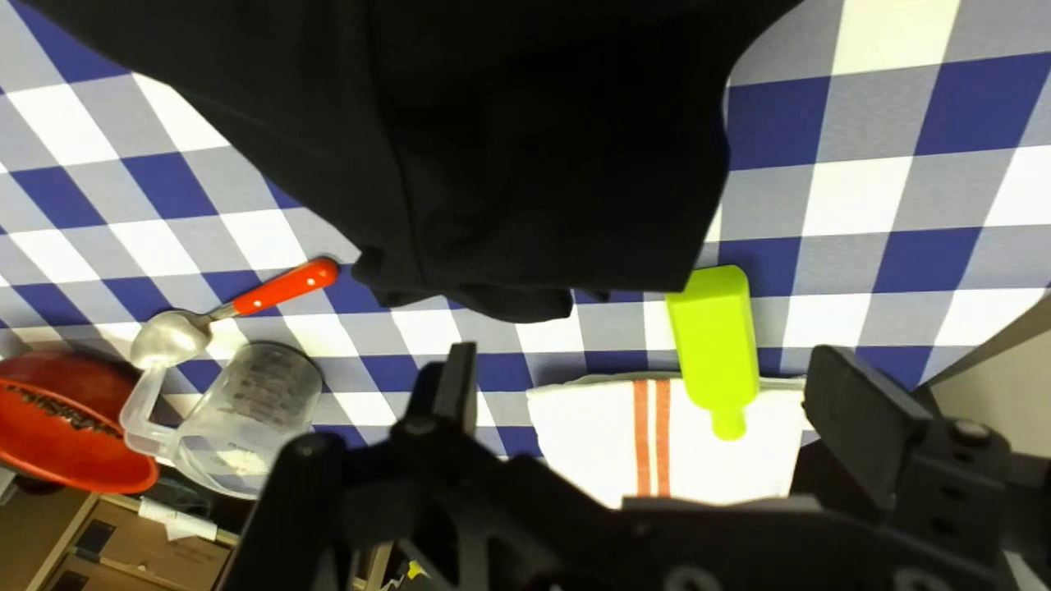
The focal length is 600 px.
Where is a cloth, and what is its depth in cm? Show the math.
Position in the image: (629, 442)
Opposite edges: (539, 443), (801, 435)
Span in pixels = sqrt((801 - 539)^2 + (443 - 435)^2) = 262 px
Physical span: about 18.1 cm
Distance from the camera = focal length * physical span / span in pixels = 600 * 18.1 / 262 = 41.5 cm
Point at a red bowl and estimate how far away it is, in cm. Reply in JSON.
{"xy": [85, 460], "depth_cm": 52.5}
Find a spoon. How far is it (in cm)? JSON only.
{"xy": [173, 337], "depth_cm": 41.7}
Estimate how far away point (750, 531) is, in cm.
9.2
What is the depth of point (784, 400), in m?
0.38
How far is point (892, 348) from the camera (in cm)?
35.9
